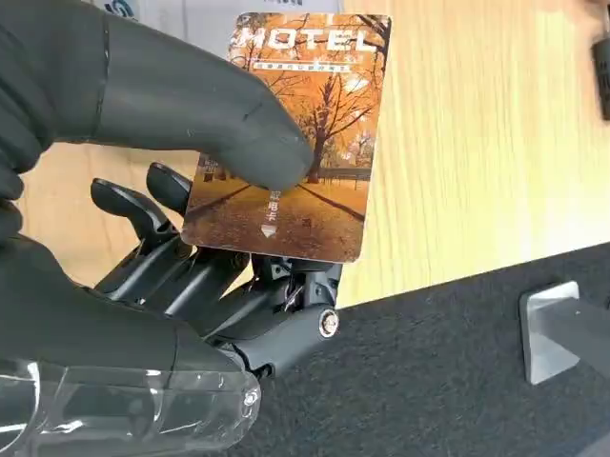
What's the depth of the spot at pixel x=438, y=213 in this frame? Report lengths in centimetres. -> 29.8 centimetres
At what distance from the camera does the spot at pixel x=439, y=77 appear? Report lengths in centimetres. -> 30.1 centimetres
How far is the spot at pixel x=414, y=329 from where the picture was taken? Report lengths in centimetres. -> 128.4 centimetres
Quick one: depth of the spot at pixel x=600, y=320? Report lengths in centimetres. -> 125.2 centimetres
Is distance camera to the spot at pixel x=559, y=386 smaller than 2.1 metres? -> Yes
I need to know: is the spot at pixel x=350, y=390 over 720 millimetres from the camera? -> Yes
